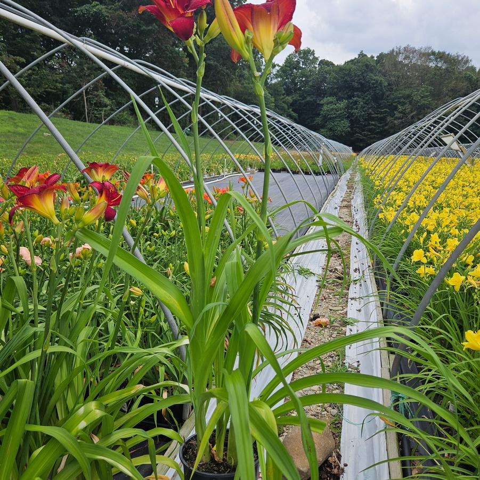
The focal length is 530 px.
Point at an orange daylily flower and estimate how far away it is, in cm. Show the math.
Location: (100, 171)
Endpoints: (81, 171), (118, 169)
Size in the image = √((118 - 81)² + (171 - 169)²) = 37 px
True size ≈ 8.8 cm
Depth = focal length · true size / size in the image = 530 · 8.8 / 37 = 126.1 cm
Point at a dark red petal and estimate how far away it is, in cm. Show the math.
Location: (154, 12)
Endpoints: (141, 5), (168, 22)
Size in the image = √((168 - 141)² + (22 - 5)²) = 32 px
True size ≈ 6.7 cm
Depth = focal length · true size / size in the image = 530 · 6.7 / 32 = 111.0 cm
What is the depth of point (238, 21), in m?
1.04
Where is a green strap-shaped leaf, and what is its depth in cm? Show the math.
Location: (143, 275)
Endpoints: (83, 228), (193, 319)
Size in the image = √((193 - 83)² + (319 - 228)²) = 143 px
True size ≈ 31.0 cm
Depth = focal length · true size / size in the image = 530 · 31.0 / 143 = 114.9 cm
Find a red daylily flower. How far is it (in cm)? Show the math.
Location: (38, 198)
Endpoints: (10, 210), (65, 190)
Size in the image = √((65 - 10)² + (210 - 190)²) = 59 px
True size ≈ 11.8 cm
Depth = focal length · true size / size in the image = 530 · 11.8 / 59 = 106.0 cm
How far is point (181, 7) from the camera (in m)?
1.09
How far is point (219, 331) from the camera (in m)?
1.15
